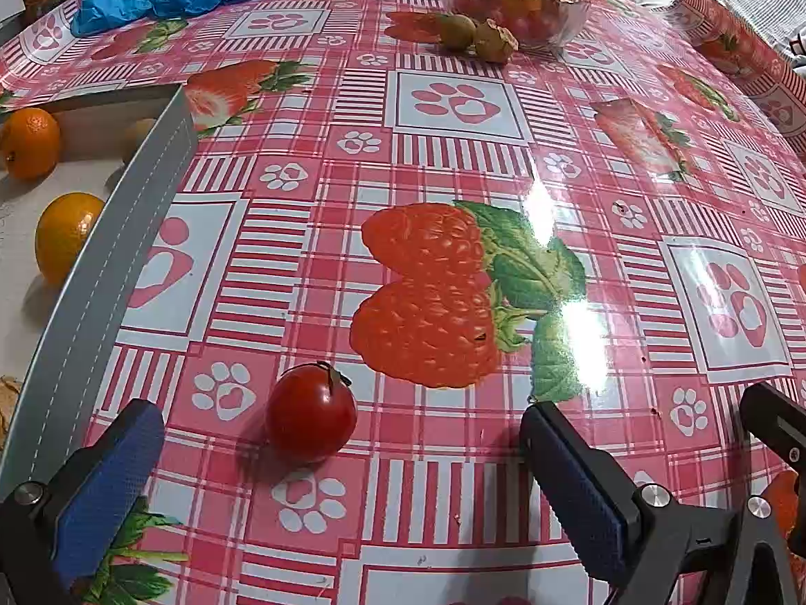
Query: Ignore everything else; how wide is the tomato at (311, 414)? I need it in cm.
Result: Around 2.3 cm.
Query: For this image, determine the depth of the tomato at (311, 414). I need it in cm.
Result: Around 9.7 cm.
